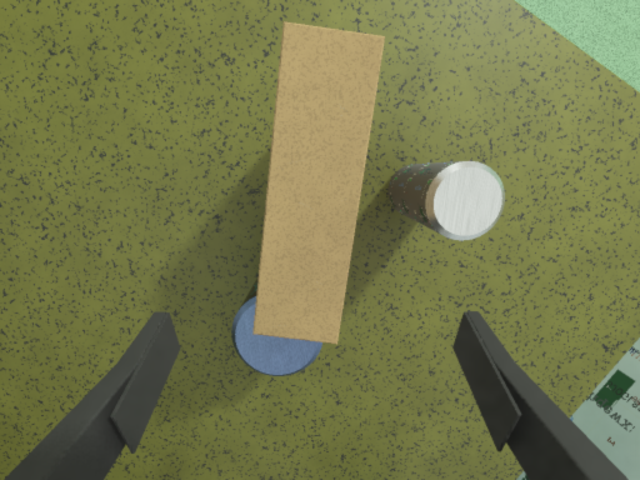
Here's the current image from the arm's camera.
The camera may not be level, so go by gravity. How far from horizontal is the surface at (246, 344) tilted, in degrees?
0

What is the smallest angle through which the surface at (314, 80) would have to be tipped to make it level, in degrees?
0

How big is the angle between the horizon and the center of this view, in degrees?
78

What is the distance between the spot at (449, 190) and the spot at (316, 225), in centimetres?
10.6

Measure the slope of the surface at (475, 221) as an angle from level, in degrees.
0

